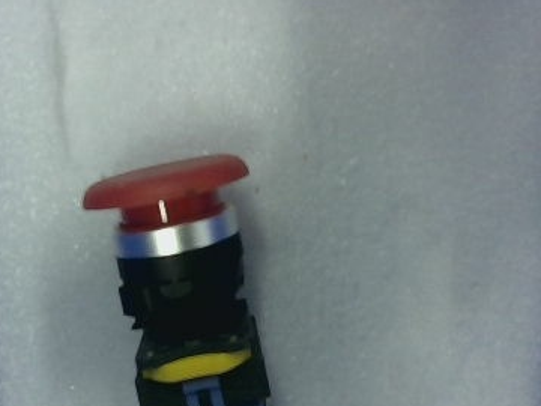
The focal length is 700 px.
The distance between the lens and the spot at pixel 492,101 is 186 mm.
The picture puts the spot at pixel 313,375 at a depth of 189 mm.
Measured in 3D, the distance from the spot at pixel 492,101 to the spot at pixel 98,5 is 103 mm.
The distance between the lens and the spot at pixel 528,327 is 193 mm.
